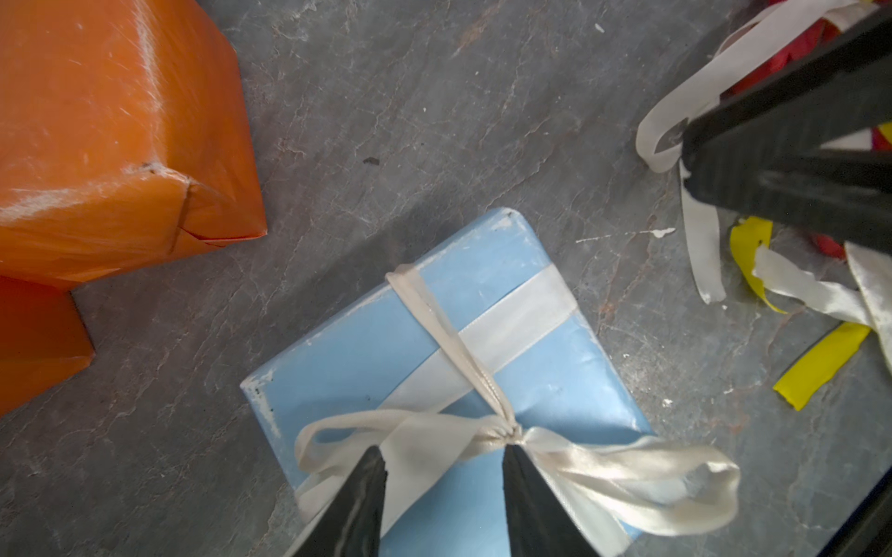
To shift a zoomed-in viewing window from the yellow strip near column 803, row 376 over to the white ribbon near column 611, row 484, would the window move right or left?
Left
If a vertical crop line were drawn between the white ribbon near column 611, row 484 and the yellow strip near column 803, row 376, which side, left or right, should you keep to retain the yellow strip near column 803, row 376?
Right
